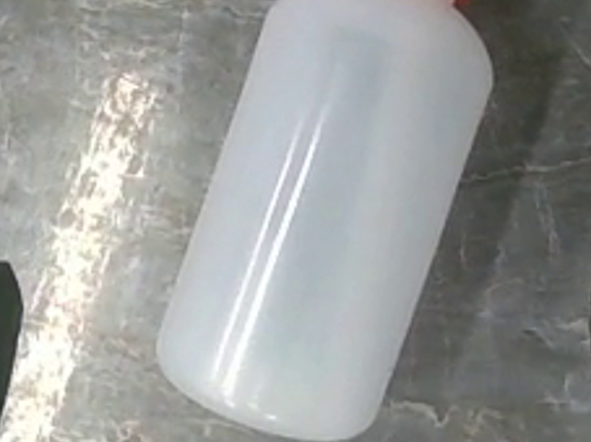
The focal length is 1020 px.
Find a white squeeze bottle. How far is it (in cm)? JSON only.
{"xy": [334, 198], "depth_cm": 23.3}
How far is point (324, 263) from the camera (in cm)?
23.4
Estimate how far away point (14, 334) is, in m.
0.150
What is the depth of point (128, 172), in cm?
29.9
